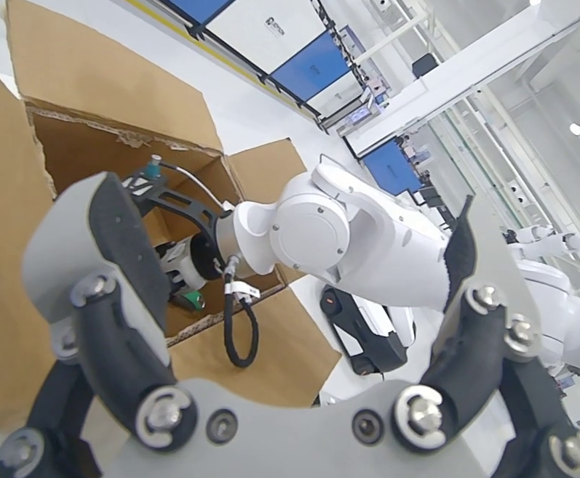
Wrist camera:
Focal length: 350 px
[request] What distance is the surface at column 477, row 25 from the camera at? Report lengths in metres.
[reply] About 5.184 m
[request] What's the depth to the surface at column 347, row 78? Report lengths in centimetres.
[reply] About 484.5 cm
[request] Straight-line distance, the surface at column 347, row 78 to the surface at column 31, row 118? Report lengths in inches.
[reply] About 205.0 in
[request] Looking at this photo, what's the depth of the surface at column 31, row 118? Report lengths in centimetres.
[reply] About 27.8 cm
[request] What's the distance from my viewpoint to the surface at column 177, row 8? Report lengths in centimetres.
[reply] About 249.4 cm
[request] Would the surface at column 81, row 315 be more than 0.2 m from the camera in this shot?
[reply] Nope
